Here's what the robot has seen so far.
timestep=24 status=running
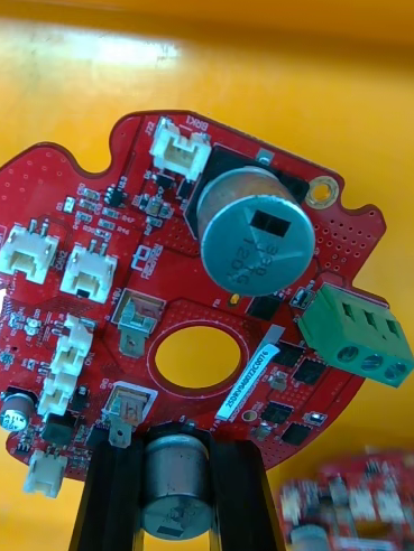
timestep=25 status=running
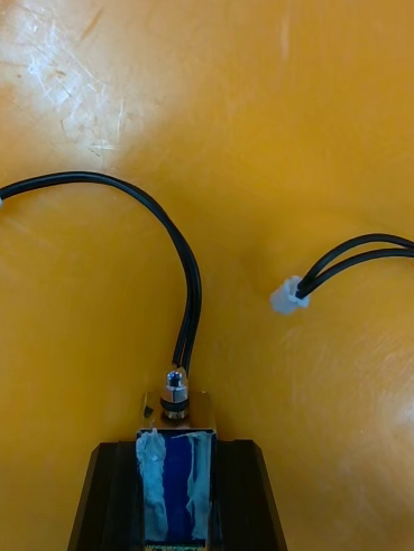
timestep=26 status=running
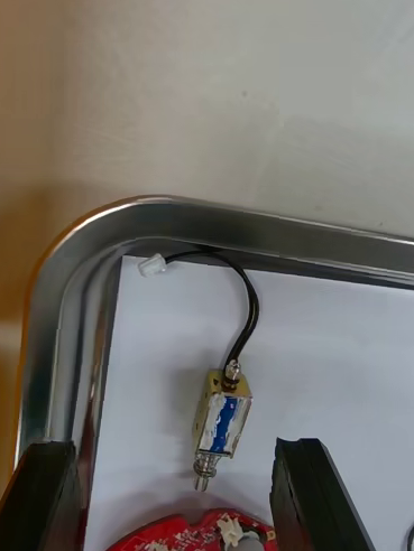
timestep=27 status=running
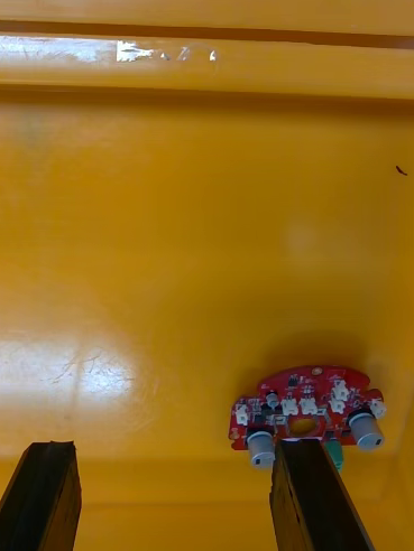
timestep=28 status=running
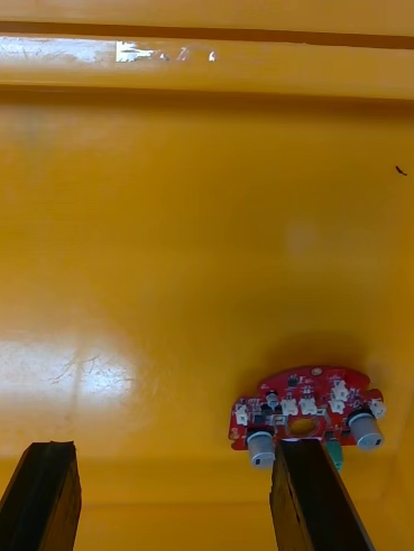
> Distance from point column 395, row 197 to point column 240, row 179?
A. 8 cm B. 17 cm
A
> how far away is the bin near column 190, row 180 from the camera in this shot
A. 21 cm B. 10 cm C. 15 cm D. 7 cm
A
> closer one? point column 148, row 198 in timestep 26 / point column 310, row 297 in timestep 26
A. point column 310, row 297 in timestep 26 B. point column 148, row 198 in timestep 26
B
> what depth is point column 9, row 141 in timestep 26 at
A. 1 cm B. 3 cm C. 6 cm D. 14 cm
D
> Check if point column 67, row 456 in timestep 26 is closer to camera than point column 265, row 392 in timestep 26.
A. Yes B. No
A
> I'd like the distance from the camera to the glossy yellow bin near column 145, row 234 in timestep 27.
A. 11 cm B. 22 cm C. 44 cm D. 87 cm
B
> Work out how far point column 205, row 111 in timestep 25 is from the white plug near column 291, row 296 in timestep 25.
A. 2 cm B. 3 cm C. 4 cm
C
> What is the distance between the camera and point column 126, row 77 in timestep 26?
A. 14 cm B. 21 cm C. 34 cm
A
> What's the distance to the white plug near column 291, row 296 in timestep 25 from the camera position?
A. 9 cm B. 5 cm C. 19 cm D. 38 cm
A
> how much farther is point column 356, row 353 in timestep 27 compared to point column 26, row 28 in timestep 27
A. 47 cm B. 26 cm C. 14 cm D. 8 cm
C
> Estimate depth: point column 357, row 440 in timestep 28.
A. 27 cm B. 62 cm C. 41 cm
A
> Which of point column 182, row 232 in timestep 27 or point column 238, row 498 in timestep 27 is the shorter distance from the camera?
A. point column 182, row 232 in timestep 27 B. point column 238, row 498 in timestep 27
A
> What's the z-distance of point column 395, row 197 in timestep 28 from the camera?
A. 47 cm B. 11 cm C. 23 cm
C
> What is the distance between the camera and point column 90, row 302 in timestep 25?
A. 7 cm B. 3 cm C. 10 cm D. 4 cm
C
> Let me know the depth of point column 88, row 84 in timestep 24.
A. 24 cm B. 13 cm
B
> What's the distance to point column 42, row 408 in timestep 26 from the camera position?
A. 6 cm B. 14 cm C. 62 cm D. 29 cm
B
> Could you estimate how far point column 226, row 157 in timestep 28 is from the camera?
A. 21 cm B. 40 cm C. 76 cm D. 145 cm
A
